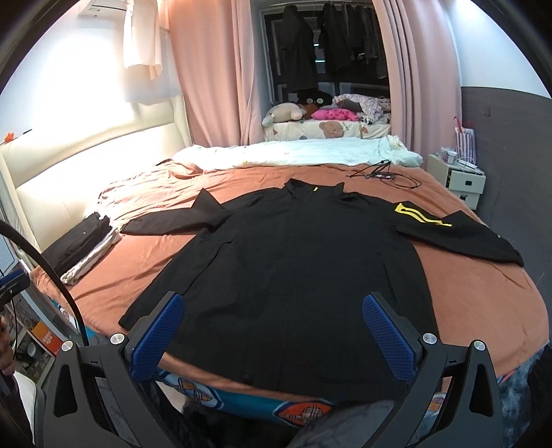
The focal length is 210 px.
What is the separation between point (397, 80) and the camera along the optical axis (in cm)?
118.5

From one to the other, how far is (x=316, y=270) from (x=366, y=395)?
235 millimetres

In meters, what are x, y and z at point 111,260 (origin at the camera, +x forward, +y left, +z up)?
(0.478, 0.442, -0.070)

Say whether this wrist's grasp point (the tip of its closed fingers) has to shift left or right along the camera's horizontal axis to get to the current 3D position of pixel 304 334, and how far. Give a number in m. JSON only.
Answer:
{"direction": "right", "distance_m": 0.044}

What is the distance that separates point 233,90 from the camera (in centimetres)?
148.0

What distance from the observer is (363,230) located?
1.543ft

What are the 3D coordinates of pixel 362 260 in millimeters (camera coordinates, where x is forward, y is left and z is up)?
(385, -174, -50)

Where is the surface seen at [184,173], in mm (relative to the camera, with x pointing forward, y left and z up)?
(1046, 458, 322)

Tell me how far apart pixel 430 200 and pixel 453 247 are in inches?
11.26

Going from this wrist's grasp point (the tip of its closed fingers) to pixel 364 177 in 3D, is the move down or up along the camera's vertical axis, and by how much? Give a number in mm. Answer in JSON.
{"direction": "up", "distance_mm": 270}

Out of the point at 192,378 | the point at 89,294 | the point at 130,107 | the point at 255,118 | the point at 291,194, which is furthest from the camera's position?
the point at 255,118

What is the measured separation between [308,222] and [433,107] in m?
1.850

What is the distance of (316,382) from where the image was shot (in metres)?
0.216

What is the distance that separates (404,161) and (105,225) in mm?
1379

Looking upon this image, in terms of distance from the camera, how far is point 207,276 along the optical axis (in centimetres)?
38.6

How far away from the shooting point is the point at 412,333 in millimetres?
70

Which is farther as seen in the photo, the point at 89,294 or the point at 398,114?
the point at 398,114

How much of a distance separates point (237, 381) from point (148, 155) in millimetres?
1447

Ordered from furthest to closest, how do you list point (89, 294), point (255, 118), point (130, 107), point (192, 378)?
point (255, 118), point (130, 107), point (89, 294), point (192, 378)

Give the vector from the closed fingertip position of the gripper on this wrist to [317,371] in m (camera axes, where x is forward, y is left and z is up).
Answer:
(0.097, -0.056, -0.134)

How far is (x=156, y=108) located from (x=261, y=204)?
1.359m

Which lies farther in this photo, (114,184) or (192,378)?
(114,184)

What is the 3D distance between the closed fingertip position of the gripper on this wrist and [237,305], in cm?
21.1

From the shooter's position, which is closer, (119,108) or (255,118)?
(119,108)

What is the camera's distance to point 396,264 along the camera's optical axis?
0.360m

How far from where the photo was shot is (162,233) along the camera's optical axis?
0.569m

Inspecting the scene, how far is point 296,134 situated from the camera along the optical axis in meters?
1.706
